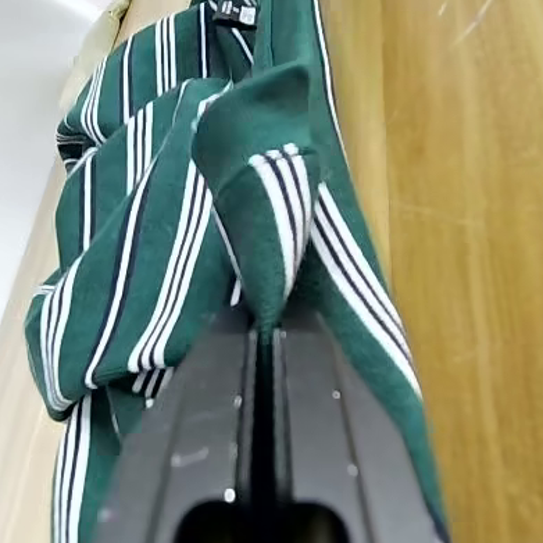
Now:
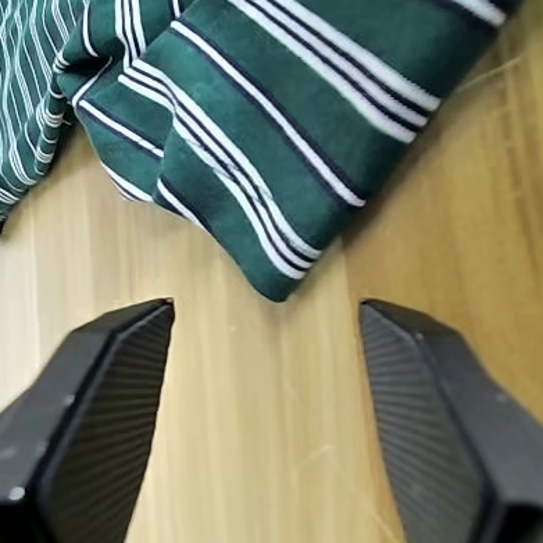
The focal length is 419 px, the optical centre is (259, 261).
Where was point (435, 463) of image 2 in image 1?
on the gripper
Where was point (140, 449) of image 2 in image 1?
on the gripper
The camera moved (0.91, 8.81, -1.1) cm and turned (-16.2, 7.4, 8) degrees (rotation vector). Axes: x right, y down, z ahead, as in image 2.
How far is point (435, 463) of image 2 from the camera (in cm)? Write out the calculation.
In image 1: it moves with the camera, so can't triangulate
Depth by eye ≈ 6.1 cm
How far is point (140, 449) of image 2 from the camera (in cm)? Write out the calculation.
In image 1: it moves with the camera, so can't triangulate
Depth by eye ≈ 8.1 cm
